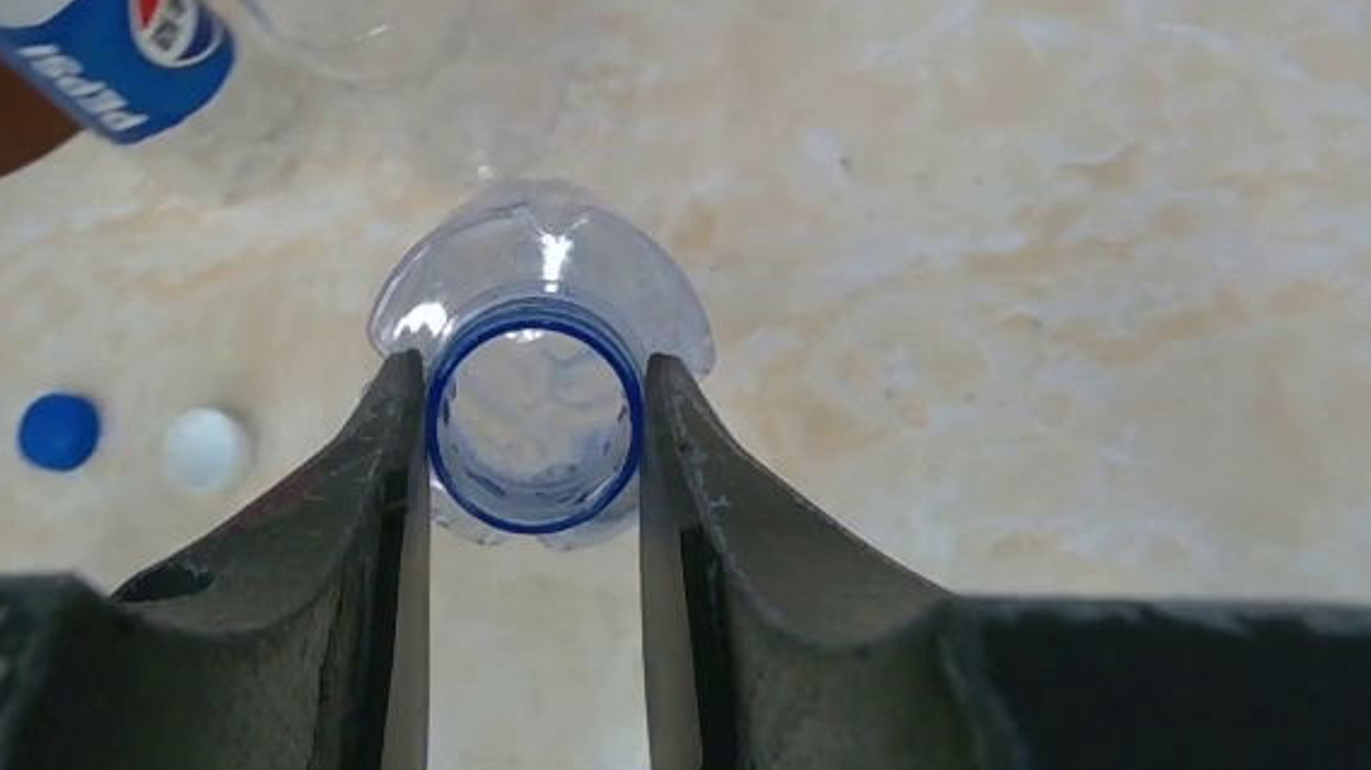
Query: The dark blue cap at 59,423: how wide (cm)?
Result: ~3.2 cm
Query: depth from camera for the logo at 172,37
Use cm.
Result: ~34.1 cm
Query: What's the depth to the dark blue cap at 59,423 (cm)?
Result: ~40.4 cm
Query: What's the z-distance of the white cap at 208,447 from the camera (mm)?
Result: ~383 mm
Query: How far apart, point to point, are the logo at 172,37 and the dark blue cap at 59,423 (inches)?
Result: ~6.6 in
